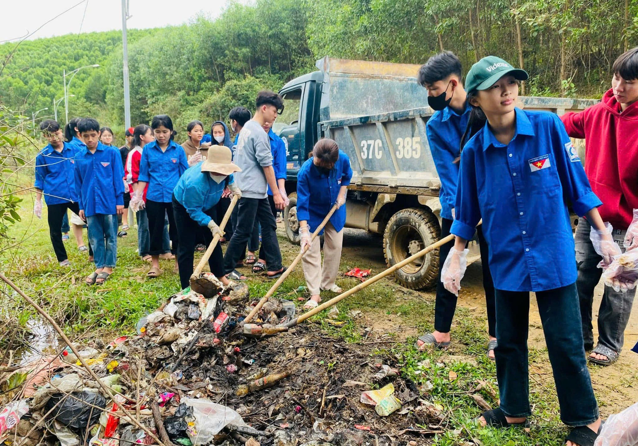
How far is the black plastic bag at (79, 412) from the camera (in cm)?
254.7
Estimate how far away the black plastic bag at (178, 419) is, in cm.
246.9
